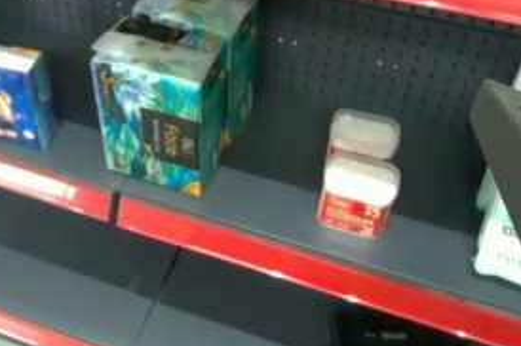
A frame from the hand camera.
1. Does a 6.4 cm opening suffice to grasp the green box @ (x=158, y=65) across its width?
nope
